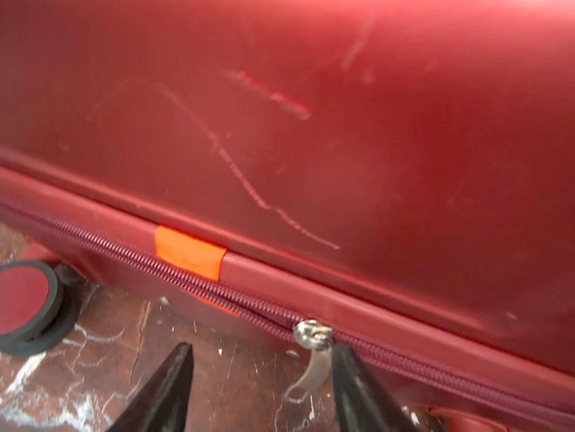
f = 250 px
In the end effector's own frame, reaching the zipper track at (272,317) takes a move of 0.2 in to the right, 0.0 in up and 0.6 in forward.
